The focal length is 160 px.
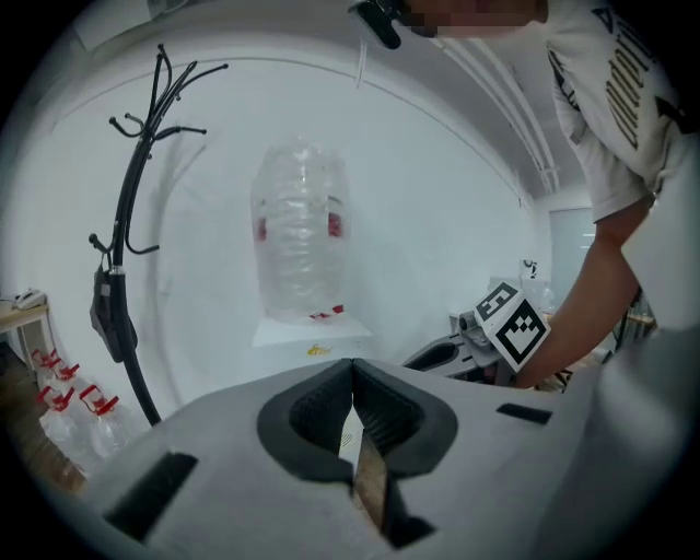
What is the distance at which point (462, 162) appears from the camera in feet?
3.192

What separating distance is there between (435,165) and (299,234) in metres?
1.042

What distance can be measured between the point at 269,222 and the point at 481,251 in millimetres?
1461

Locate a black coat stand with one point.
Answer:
(123, 216)

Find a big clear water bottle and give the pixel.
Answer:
[301,235]

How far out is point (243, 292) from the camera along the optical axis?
21.41 inches

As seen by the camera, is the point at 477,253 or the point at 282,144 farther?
the point at 477,253

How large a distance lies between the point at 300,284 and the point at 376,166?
0.702 metres

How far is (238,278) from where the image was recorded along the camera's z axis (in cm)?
53.5

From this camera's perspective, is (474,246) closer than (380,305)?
No

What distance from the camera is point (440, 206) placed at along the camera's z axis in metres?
0.892

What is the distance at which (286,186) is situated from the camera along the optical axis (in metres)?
0.337

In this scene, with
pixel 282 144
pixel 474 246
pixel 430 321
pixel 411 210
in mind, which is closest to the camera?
pixel 282 144

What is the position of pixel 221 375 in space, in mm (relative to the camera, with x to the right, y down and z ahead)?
(-523, 395, 510)

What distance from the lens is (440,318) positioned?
95.2 cm

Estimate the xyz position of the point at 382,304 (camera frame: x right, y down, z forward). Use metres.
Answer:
(0.152, 0.125, 0.776)

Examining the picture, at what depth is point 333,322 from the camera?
448mm

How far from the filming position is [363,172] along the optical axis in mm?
693

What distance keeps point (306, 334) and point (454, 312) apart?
1034mm
